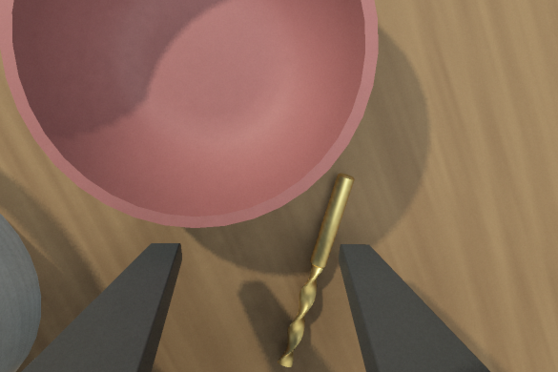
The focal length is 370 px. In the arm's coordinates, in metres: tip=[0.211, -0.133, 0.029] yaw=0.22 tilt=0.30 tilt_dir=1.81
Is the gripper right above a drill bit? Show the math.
Drill bit: at (318, 261)
Going straight down, the gripper lands at: (261, 222)
Offset right in the image ≈ 0.019 m
Offset up in the image ≈ -0.011 m
Image right, in the arm's axes = (cos(yaw), sin(yaw)) = (cos(0.22), sin(0.22)) = (0.976, 0.218)
Image up, in the arm's axes = (-sin(yaw), cos(yaw)) = (-0.218, 0.976)
Move = offset right × image right + offset up × image up = 0.019 × (0.976, 0.218) + (-0.011) × (-0.218, 0.976) = (0.021, -0.007) m
Goal = tip + move = (0.211, -0.133) + (0.021, -0.007) = (0.232, -0.140) m
Length of the move = √(0.021² + (-0.007)²) = 0.022 m
Lined up (within 0.02 m)? 0.022 ≥ 0.02, so no
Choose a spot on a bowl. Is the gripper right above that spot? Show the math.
Bowl: at (190, 65)
Going straight down, the gripper lands at: (261, 222)
Offset right in the image ≈ -0.021 m
Offset up in the image ≈ 0.050 m
Image right, in the arm's axes = (cos(yaw), sin(yaw)) = (cos(0.22), sin(0.22)) = (0.976, 0.218)
Image up, in the arm's axes = (-sin(yaw), cos(yaw)) = (-0.218, 0.976)
Move = offset right × image right + offset up × image up = -0.021 × (0.976, 0.218) + 0.050 × (-0.218, 0.976) = (-0.031, 0.044) m
Goal = tip + move = (0.211, -0.133) + (-0.031, 0.044) = (0.180, -0.089) m
Length of the move = √((-0.031)² + 0.044²) = 0.054 m
Lined up (within 0.02 m)? 0.054 ≥ 0.02, so no
